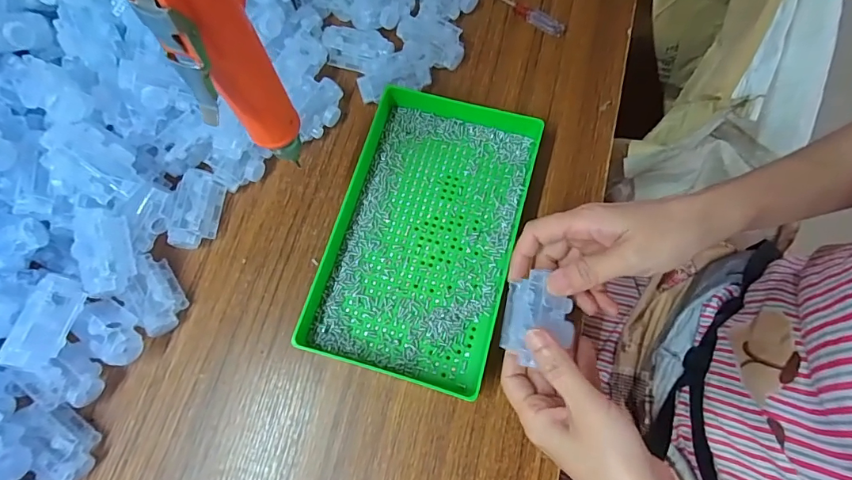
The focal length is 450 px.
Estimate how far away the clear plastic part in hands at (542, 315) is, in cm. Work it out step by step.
Edge pixels: (535, 269), (535, 367)
Actual size ≈ 7.0 cm
Size in the image = 367 − 269 = 98 px
Distance from the camera = focal length × actual size ÷ size in the image = 450 × 7.0 ÷ 98 = 32.1 cm
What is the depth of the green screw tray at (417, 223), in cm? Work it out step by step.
Edge pixels: (465, 101), (381, 373)
Actual size ≈ 24.2 cm
Size in the image = √((465 − 381)² + (373 − 101)²) = 285 px
Distance from the camera = focal length × actual size ÷ size in the image = 450 × 24.2 ÷ 285 = 38.2 cm
